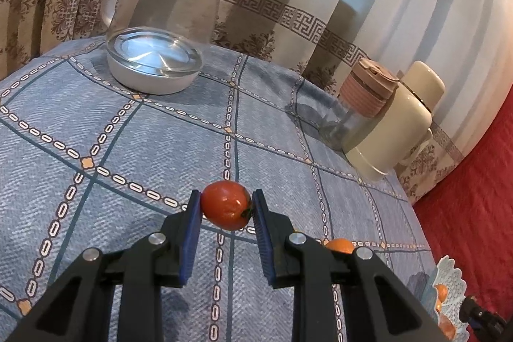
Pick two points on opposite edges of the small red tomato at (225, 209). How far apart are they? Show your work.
True size: about 2.7 cm
Edge pixels: (224, 229), (227, 180)
Apparent size = sqrt((227 - 224)^2 + (229 - 180)^2) = 49 px
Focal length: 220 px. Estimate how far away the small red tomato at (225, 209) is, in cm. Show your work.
Depth = focal length * true size / apparent size = 220 * 2.7 / 49 = 12.1 cm
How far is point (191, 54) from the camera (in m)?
0.332
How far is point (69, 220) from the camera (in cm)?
12.3
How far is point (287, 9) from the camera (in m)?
0.407
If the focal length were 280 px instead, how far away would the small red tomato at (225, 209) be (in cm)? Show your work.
Depth = focal length * true size / apparent size = 280 * 2.7 / 49 = 15.4 cm
